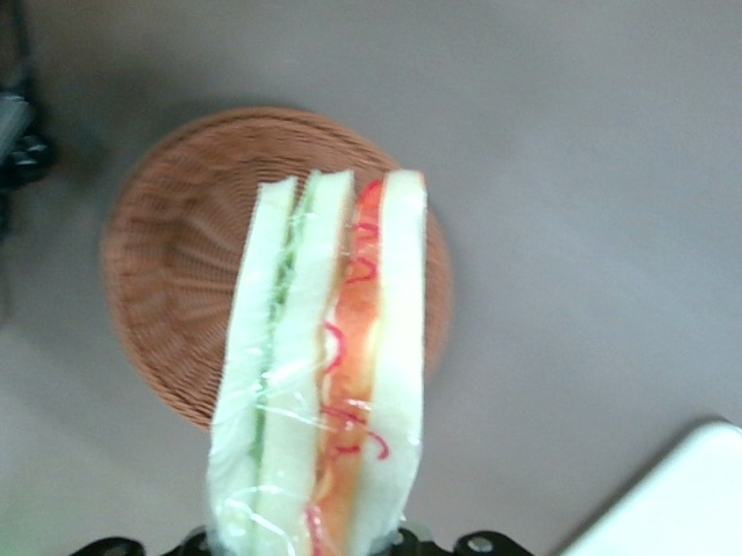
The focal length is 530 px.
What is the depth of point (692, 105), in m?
0.425
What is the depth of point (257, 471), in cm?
10.8
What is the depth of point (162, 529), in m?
0.576
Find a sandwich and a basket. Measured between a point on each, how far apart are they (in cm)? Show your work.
Sandwich: at (326, 394), depth ≈ 11.4 cm
Basket: at (170, 257), depth ≈ 47.0 cm
Difference across the image ≈ 19.6 cm
Depth difference = 47.0 - 11.4 = 35.6 cm
Straight-line distance = sqrt(difference across the image^2 + depth difference^2) = sqrt(19.6^2 + 35.6^2) = 40.6 cm
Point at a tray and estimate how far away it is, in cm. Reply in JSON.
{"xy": [712, 529], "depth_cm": 53.3}
